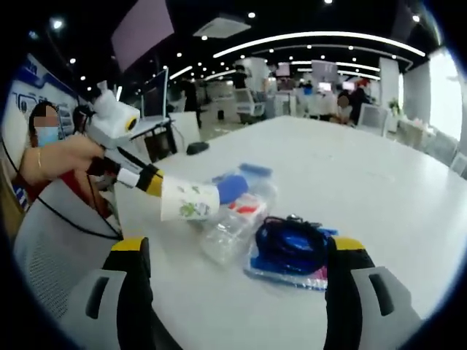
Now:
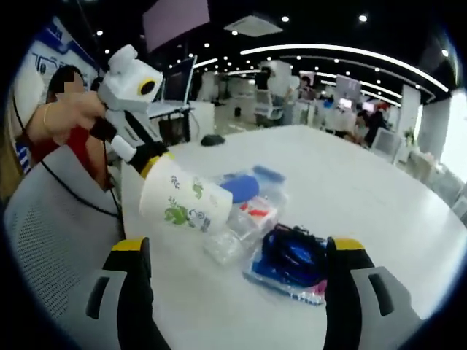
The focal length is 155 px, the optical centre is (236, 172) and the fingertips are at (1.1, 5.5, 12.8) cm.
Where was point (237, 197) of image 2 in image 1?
[226, 197]
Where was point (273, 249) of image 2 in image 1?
[267, 242]
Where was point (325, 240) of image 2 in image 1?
[321, 226]
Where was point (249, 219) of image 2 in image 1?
[239, 217]
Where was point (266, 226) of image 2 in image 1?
[257, 221]
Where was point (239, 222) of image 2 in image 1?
[231, 222]
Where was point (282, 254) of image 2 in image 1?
[278, 246]
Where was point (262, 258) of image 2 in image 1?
[259, 253]
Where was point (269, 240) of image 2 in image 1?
[263, 235]
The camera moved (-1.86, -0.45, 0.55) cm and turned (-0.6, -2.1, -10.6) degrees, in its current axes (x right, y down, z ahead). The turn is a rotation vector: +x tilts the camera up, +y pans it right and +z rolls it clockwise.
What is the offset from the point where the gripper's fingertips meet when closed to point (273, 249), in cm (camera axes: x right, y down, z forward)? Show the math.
Same point in image 1: (267, 242)
Lens distortion: too large to triangulate
Estimated depth ≈ 18.2 cm
Right of the camera ≈ 4.8 cm
Down from the camera ≈ 10.1 cm
From the fingertips = (right, down, depth) - fingertips = (4.8, 10.1, 18.2) - (1.1, 5.5, 12.8) = (3.7, 4.6, 5.4) cm
Between the fingers? no
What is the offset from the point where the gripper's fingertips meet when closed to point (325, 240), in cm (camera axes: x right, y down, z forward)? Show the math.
Same point in image 1: (321, 226)
Lens distortion: too large to triangulate
Estimated depth ≈ 21.9 cm
Right of the camera ≈ 15.4 cm
Down from the camera ≈ 12.0 cm
From the fingertips = (right, down, depth) - fingertips = (15.4, 12.0, 21.9) - (1.1, 5.5, 12.8) = (14.3, 6.5, 9.1) cm
Between the fingers? no
